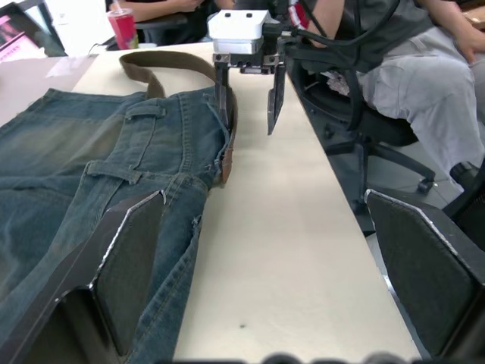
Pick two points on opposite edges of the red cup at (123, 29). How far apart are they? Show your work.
Physical size ≈ 7.0 cm
Edges: (114, 31), (134, 27)
Apparent size = √((134 - 114)² + (31 - 27)²) = 20 px
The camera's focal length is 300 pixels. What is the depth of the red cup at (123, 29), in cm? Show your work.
Distance = focal length · physical size / apparent size = 300 · 7.0 / 20 = 105.0 cm
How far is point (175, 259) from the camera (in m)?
0.24
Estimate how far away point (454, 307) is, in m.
0.06
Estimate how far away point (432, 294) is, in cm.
6.8
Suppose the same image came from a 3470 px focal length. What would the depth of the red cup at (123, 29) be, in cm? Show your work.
Distance = focal length · physical size / apparent size = 3470 · 7.0 / 20 = 1214.5 cm
